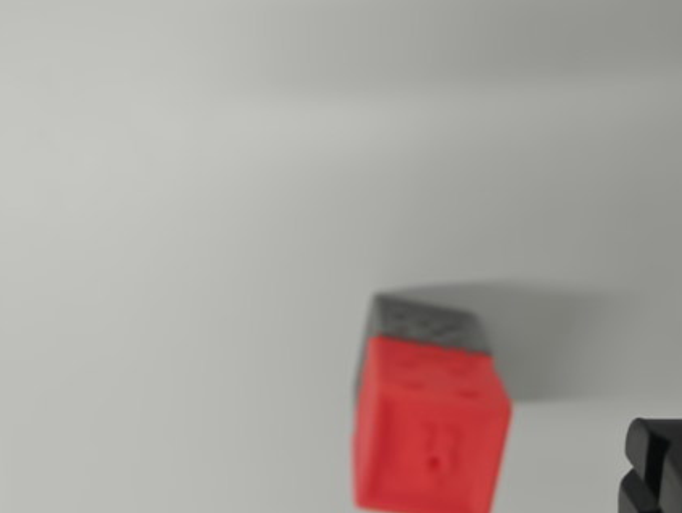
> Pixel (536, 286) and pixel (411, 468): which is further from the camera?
pixel (536, 286)
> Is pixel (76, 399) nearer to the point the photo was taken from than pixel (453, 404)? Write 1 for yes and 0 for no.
0
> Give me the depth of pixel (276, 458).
44.3 centimetres
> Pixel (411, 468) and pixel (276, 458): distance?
13.3 centimetres
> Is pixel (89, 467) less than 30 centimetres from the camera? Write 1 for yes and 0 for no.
0
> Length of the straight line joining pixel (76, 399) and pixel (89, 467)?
3.9 centimetres
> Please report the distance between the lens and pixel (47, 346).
42.7 centimetres
